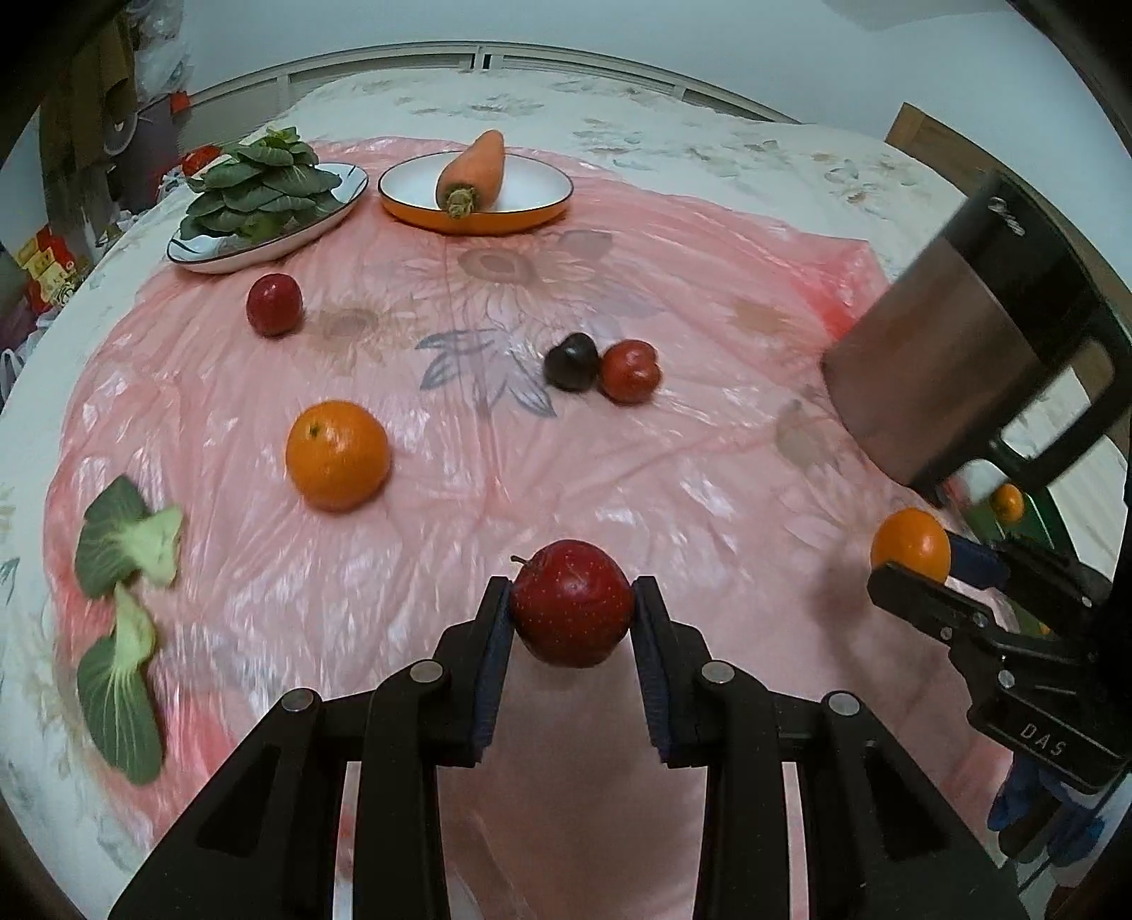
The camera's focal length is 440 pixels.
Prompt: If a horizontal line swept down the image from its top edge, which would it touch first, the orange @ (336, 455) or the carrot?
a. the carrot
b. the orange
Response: a.

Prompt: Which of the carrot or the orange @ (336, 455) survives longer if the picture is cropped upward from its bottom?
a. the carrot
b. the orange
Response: a.

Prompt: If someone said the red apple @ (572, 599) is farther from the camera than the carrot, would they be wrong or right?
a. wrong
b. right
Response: a.

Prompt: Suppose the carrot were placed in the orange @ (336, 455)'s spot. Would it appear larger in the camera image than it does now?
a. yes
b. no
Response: a.

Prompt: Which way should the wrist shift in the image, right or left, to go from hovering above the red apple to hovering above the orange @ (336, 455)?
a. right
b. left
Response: b.

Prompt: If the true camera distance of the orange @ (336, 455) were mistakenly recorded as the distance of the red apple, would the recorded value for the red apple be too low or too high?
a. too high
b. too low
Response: a.

